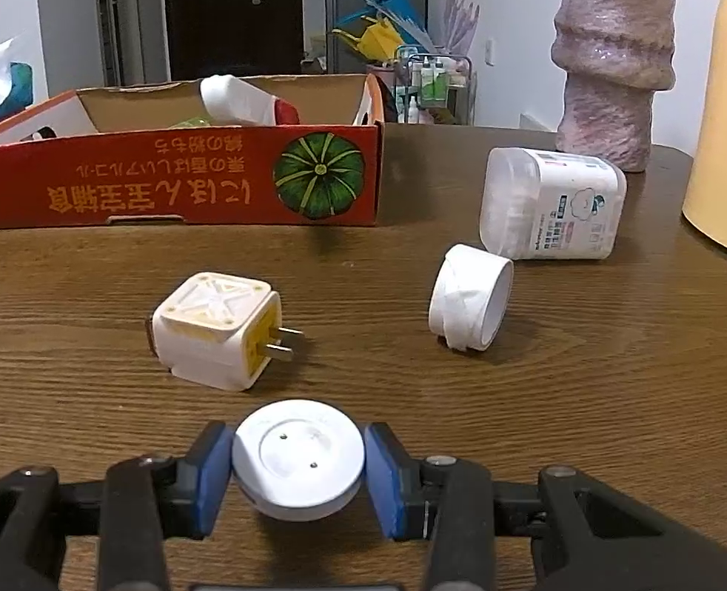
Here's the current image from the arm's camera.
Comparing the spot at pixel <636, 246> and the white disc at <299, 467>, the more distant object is the spot at pixel <636, 246>.
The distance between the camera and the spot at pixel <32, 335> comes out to 25.2 cm.
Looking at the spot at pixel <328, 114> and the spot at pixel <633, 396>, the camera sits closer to the spot at pixel <633, 396>.
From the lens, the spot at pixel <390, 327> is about 27.3 cm away.
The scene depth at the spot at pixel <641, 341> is 27.1 cm.
